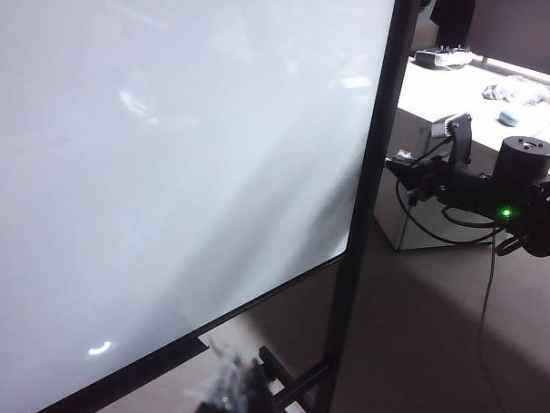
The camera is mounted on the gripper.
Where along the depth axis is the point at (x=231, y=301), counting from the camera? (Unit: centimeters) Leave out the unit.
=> 60.7
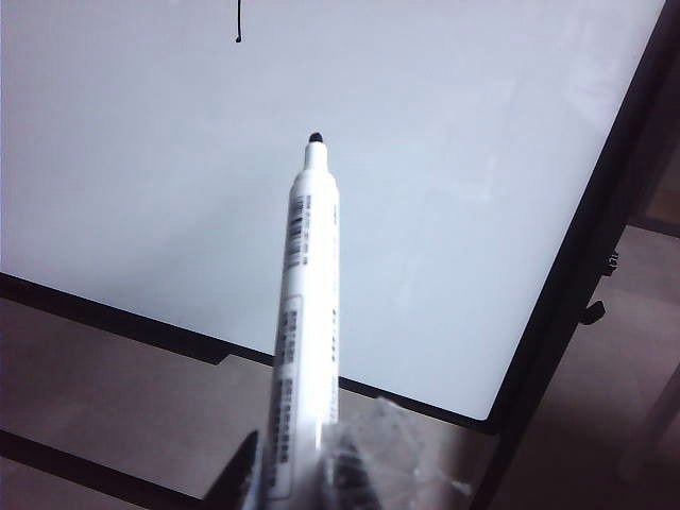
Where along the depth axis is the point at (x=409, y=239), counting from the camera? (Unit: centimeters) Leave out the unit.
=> 46.3
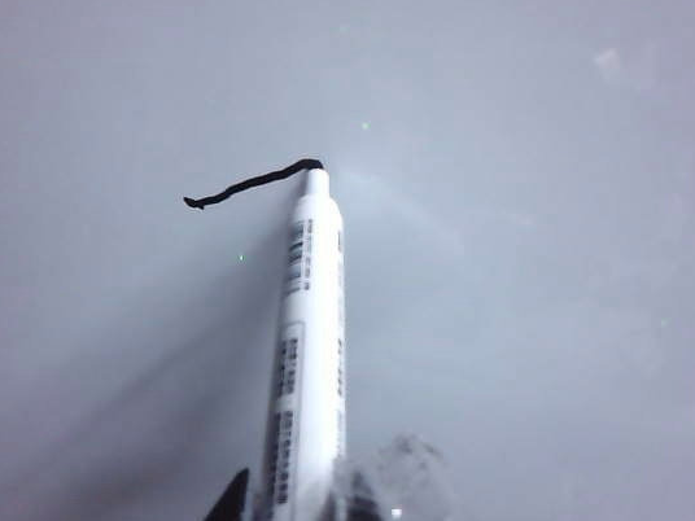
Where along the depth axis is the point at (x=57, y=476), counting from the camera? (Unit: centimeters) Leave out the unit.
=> 21.8
